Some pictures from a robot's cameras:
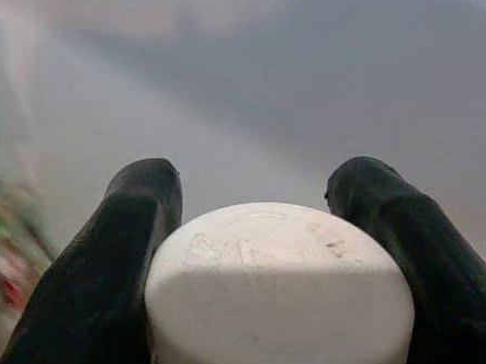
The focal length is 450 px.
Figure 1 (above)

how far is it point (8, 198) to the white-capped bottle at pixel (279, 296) 411 mm
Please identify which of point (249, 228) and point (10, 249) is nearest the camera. point (249, 228)
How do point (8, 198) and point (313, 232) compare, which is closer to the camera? point (313, 232)
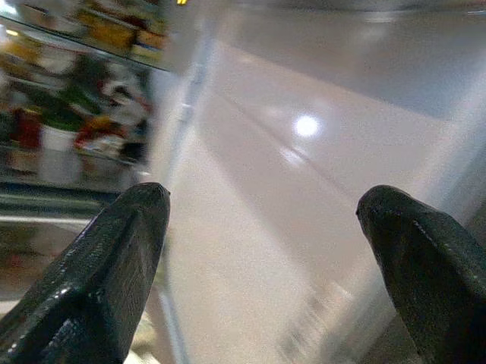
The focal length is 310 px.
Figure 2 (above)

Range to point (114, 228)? 67 mm
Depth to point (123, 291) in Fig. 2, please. 65 mm
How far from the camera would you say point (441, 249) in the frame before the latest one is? 66 mm
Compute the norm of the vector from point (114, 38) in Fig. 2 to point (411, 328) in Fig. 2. 922 mm
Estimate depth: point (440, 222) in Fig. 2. 69 mm
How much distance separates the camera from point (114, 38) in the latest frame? 805 mm
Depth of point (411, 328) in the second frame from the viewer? 74 mm
